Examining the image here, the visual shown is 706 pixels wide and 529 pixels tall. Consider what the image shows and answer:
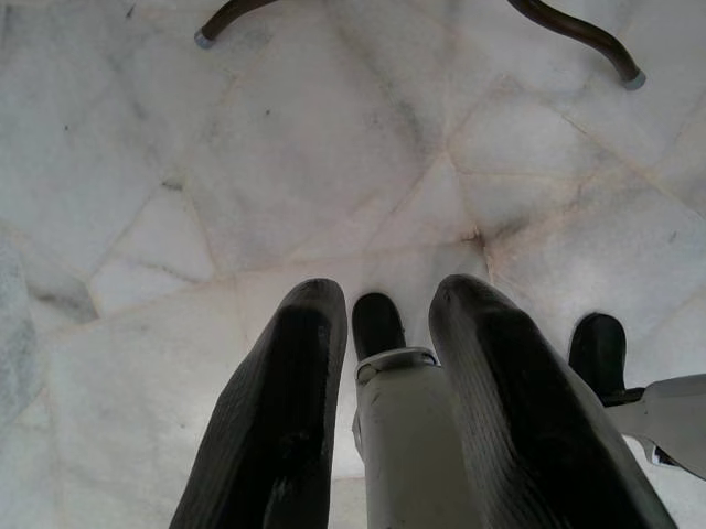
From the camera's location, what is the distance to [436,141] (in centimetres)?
65.3

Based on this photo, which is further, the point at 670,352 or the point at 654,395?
the point at 670,352

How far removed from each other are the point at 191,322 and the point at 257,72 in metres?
0.385

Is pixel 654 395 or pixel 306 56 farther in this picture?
pixel 306 56

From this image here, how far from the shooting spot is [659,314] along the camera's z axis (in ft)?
2.089

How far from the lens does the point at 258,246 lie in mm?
661

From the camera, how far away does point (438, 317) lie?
97 millimetres

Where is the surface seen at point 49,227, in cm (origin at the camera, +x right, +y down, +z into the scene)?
(-47.1, -5.8, 68.5)

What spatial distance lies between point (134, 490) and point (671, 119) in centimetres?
95.8

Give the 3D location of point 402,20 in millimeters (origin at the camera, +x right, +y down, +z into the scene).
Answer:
(67, -361, 658)

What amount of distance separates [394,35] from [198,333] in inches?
20.72

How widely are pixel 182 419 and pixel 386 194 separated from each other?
0.449 metres

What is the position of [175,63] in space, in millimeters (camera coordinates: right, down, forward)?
(-272, -305, 674)

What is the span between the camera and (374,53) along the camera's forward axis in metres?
0.659

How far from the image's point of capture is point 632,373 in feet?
2.090

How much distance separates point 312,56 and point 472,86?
0.239m

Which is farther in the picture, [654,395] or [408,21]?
[408,21]

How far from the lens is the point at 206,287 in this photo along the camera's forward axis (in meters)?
0.664

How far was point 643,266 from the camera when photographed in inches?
25.15

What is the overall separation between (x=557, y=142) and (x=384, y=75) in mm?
270

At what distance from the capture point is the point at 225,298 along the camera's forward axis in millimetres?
662
